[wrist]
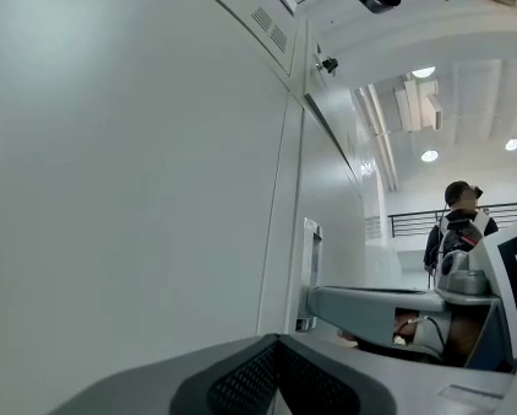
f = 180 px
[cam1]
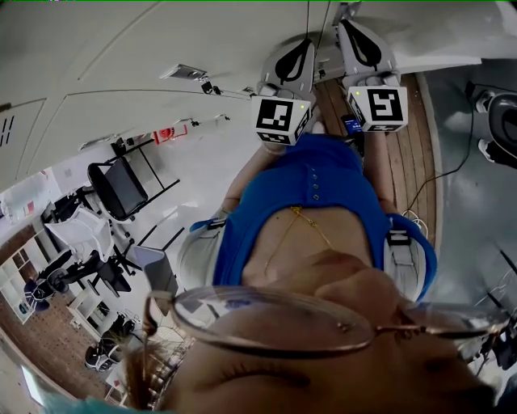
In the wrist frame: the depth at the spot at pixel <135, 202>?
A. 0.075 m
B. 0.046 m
A.
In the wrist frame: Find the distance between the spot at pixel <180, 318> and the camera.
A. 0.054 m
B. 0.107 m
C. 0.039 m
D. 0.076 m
D.
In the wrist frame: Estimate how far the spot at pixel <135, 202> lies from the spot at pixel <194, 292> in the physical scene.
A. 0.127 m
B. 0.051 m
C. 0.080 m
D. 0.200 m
B.
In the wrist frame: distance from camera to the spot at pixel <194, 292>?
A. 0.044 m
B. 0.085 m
B.
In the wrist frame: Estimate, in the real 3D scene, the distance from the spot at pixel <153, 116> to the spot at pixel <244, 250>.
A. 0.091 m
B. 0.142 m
A.
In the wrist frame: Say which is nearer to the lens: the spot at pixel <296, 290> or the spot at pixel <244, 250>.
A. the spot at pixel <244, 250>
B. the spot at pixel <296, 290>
A.
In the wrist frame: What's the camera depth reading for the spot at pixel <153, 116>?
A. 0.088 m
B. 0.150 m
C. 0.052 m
A.
